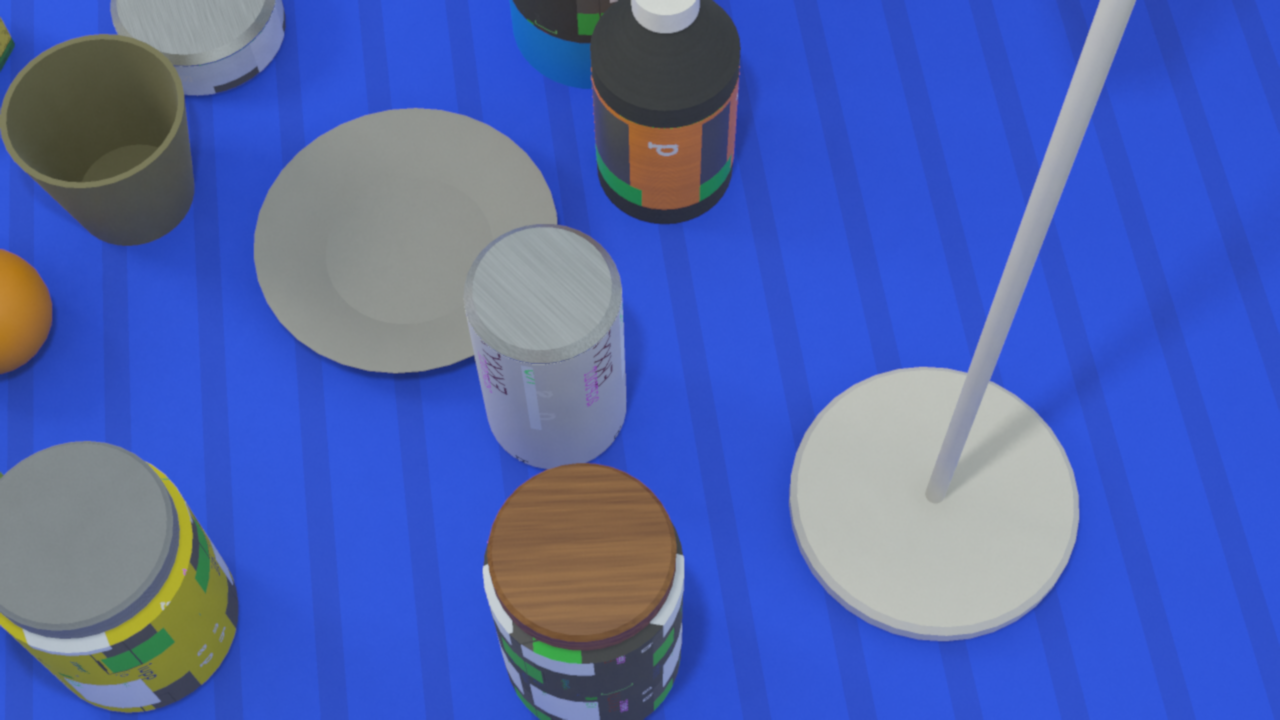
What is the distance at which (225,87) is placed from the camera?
3.063 ft

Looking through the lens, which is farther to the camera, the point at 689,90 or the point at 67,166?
the point at 67,166

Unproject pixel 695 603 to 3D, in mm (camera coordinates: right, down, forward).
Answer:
(25, 110, 818)

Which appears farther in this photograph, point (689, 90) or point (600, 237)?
point (600, 237)

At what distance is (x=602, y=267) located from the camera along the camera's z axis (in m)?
0.76

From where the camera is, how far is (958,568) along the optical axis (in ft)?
2.65

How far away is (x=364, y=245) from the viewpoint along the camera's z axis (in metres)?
0.90

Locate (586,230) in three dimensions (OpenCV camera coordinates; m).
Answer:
(-0.027, -0.065, 0.903)

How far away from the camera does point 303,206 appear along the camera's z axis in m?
0.90

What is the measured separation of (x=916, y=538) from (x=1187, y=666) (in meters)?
0.13

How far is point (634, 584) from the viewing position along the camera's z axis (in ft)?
2.23

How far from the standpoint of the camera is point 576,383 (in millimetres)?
764

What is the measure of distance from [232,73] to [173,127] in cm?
9.4

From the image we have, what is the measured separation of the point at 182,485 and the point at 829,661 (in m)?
0.31

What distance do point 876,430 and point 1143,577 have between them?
13.7cm

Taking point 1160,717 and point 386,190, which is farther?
point 386,190

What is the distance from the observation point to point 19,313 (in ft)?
2.74
